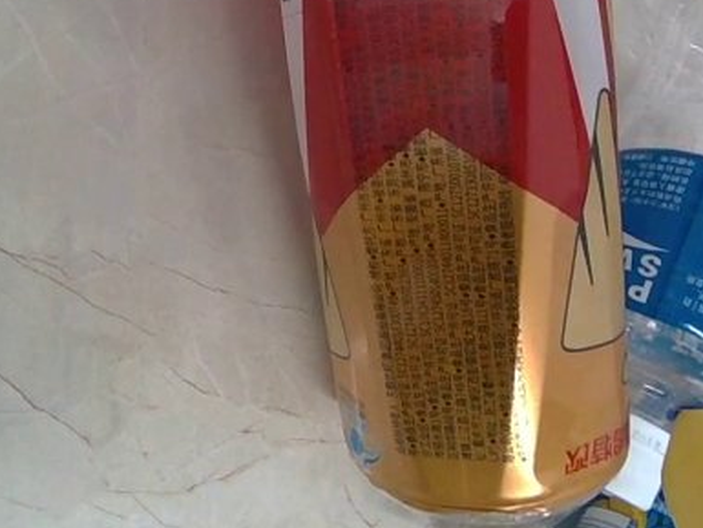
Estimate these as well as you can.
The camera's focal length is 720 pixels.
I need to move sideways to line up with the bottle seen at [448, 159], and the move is 0.027 m right.
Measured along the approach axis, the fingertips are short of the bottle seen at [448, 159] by 0.053 m.
